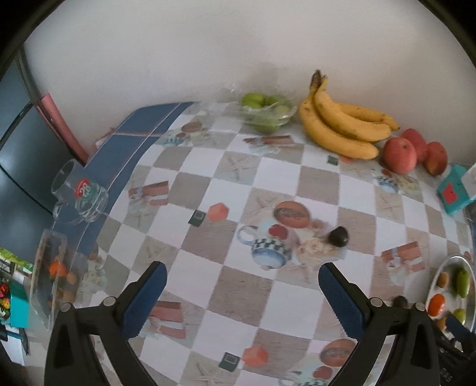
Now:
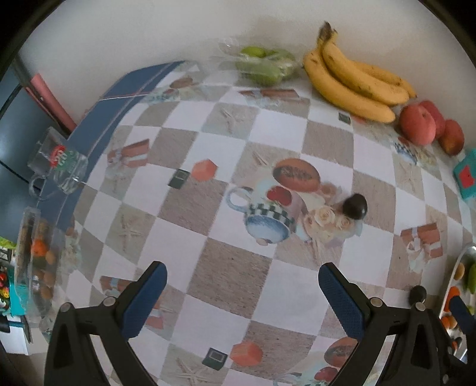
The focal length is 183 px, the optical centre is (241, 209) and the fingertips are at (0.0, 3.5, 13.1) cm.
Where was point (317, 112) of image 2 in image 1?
[309, 157]
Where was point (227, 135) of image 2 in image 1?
[235, 182]
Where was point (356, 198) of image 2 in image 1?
[339, 230]
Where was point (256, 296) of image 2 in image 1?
[262, 309]
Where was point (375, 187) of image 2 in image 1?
[357, 219]
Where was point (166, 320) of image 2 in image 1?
[188, 331]
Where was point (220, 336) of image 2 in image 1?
[233, 342]
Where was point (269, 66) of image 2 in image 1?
[268, 116]
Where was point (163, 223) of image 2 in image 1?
[186, 254]
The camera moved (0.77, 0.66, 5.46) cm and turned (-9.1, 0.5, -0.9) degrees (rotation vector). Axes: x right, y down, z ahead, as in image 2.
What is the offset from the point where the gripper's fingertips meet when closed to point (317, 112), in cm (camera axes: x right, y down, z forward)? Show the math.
Match in image 1: (309, 157)
Lens distortion: too large to triangulate
Estimated depth ≈ 22.0 cm
Right of the camera ≈ 11.0 cm
Down from the camera ≈ -13.8 cm
From the fingertips = (right, down, depth) - fingertips = (11.0, -13.8, 22.0) - (0.0, 3.5, 13.1) = (11.0, -17.3, 8.9) cm
Between the fingers? no
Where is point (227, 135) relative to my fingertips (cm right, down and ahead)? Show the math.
Match in image 1: (235, 182)
Lens distortion: too large to triangulate
Estimated depth ≈ 21.9 cm
Right of the camera ≈ -1.8 cm
Down from the camera ≈ -9.3 cm
From the fingertips = (right, down, depth) - fingertips = (-1.8, -9.3, 21.9) - (0.0, 3.5, 13.1) = (-1.8, -12.8, 8.8) cm
Between the fingers? no
